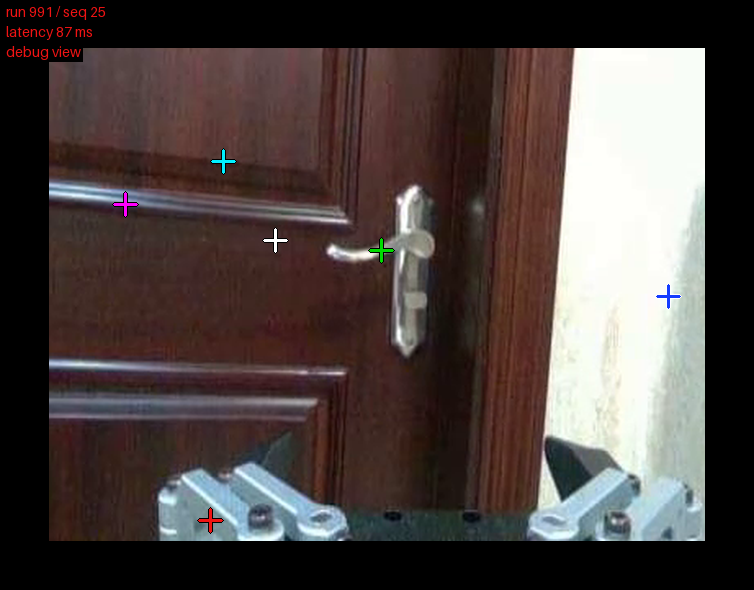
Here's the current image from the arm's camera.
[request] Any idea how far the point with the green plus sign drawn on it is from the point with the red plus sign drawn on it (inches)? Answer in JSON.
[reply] {"result_in": 17.1}
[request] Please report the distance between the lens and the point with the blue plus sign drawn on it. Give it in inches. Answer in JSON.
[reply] {"result_in": 22.9}
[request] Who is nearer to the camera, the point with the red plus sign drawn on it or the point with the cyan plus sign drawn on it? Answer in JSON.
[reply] {"result": "point with the red plus sign drawn on it"}
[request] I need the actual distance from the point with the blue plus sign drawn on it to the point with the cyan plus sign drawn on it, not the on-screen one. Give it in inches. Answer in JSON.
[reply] {"result_in": 19.8}
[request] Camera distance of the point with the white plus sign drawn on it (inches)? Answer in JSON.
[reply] {"result_in": 23.1}
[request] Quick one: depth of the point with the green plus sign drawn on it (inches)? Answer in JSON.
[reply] {"result_in": 22.4}
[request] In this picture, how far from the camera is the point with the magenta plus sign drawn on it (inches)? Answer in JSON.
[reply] {"result_in": 21.8}
